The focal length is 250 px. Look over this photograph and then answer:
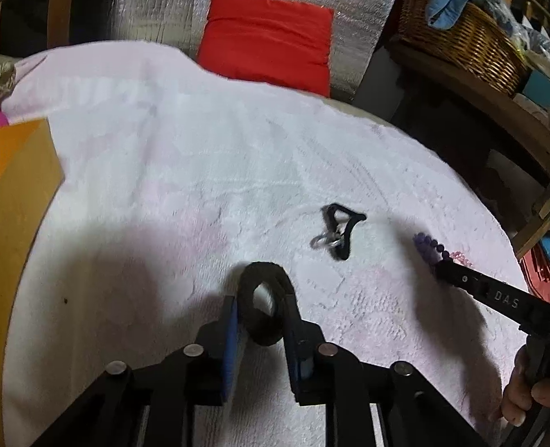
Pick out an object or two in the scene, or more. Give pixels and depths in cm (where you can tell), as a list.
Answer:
- metal ring [334,243]
- black fabric band [261,285]
- white towel [175,170]: 20.4 cm
- red cushion [269,39]: 59.1 cm
- wicker basket [461,39]

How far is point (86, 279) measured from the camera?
12.2 centimetres

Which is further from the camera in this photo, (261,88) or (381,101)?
(381,101)

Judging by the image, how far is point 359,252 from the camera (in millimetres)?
194

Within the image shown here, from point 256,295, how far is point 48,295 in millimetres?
136

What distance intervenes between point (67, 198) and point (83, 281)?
90mm

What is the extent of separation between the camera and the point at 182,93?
0.35 m

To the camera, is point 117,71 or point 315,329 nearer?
point 315,329

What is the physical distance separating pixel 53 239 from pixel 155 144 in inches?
5.44

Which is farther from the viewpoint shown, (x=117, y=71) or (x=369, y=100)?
(x=369, y=100)

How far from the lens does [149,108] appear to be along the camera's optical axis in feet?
0.95

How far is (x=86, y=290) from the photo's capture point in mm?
117

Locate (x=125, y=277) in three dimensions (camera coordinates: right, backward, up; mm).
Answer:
(-90, -129, -32)

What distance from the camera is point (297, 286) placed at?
15.8cm

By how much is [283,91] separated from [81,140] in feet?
1.28

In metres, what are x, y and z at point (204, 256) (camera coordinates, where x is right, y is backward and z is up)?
(-0.044, -0.154, -0.021)

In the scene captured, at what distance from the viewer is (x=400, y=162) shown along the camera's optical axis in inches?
14.44

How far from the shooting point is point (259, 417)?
3.86 inches
